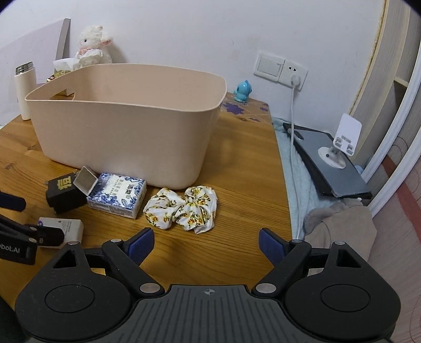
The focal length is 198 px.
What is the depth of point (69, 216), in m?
0.20
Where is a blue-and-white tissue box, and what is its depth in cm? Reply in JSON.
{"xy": [118, 195], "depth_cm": 21.2}
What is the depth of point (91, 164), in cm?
23.2
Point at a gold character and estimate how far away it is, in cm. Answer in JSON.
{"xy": [64, 183], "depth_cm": 19.5}
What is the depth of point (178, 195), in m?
0.23
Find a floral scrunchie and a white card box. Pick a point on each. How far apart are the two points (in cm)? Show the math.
Floral scrunchie: pixel (184, 208), depth ≈ 21.6 cm
White card box: pixel (74, 228), depth ≈ 17.6 cm
Offset in the image plane ≈ 12.2 cm
Depth offset = 21.6 − 17.6 = 4.0 cm
Distance = √(offset in the image plane² + depth offset²) = √(12.2² + 4.0²) = 12.8 cm
